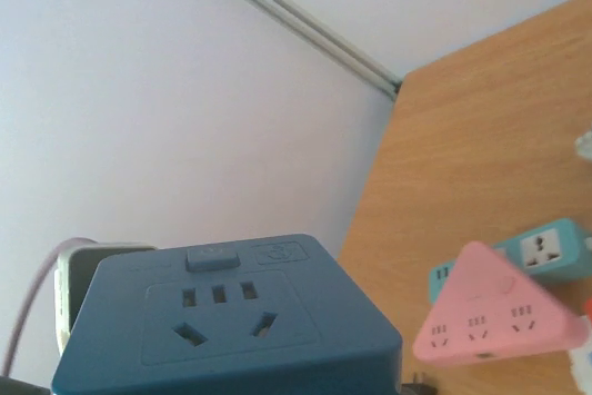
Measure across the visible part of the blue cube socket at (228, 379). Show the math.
Physical size ≈ 5.4 cm
Edges: (53, 379), (398, 379)
Size in pixels = 398 − 53 = 345 px
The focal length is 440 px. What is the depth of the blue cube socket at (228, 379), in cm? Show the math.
Distance = focal length × physical size / size in pixels = 440 × 5.4 / 345 = 6.9 cm
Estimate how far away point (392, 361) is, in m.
0.069
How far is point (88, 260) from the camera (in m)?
0.193
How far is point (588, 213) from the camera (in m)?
0.414
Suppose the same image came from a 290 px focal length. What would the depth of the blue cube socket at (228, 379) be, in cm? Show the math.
Distance = focal length × physical size / size in pixels = 290 × 5.4 / 345 = 4.5 cm
